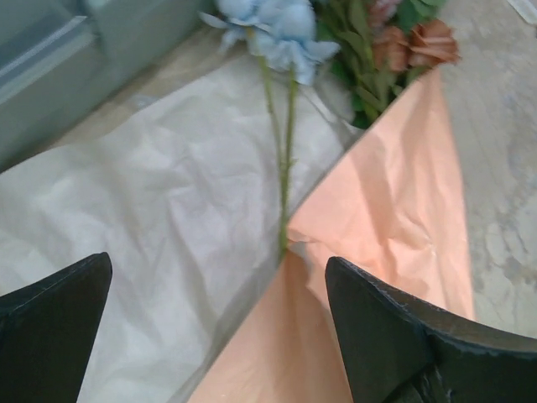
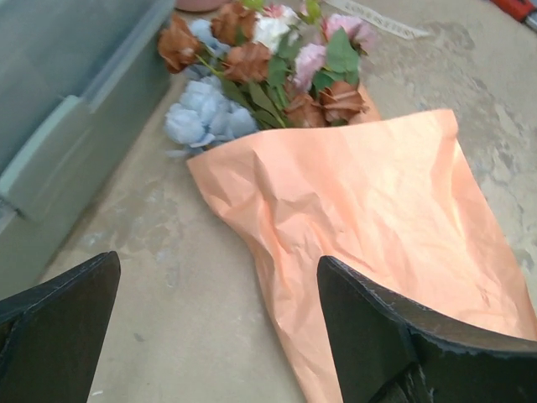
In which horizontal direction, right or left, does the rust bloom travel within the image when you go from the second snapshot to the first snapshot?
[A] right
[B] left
A
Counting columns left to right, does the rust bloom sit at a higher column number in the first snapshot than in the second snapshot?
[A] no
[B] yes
B
